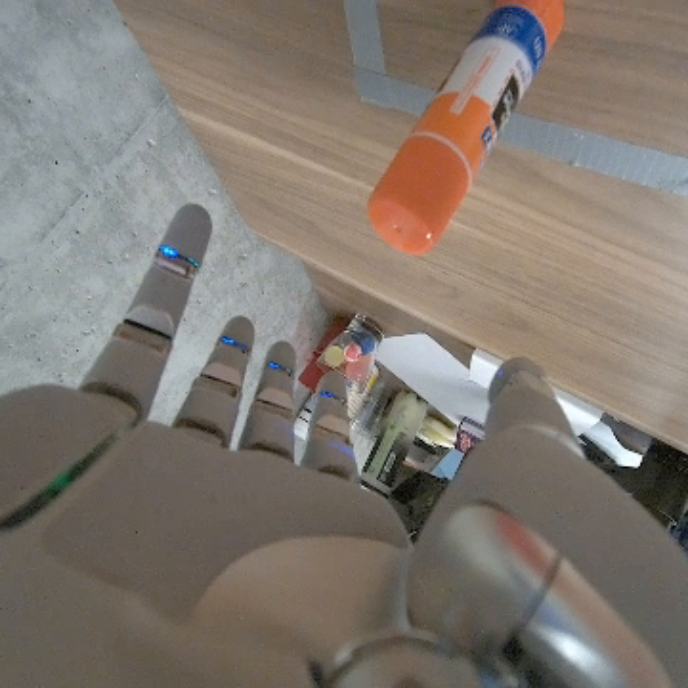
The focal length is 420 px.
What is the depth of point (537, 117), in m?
0.197
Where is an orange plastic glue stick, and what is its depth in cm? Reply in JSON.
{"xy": [423, 188], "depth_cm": 13.3}
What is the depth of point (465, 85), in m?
0.140
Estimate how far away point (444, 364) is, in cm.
67.6
